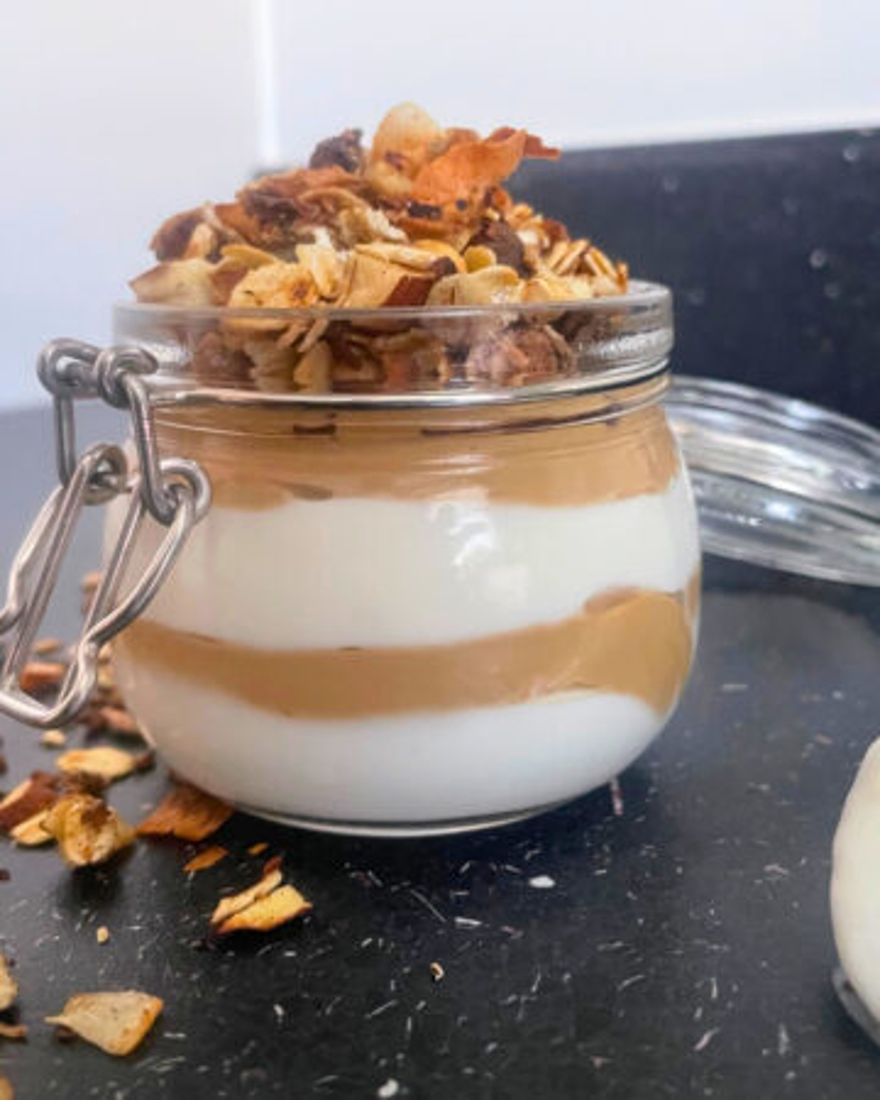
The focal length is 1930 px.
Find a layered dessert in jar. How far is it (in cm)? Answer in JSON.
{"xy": [409, 492], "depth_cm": 26.8}
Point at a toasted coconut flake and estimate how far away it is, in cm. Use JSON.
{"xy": [475, 167], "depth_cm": 28.9}
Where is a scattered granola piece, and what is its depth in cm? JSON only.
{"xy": [111, 1018], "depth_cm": 25.0}
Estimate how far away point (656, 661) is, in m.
0.289
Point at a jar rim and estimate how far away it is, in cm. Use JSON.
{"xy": [587, 370], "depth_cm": 27.4}
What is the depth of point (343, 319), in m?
0.260
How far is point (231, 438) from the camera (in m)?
0.275
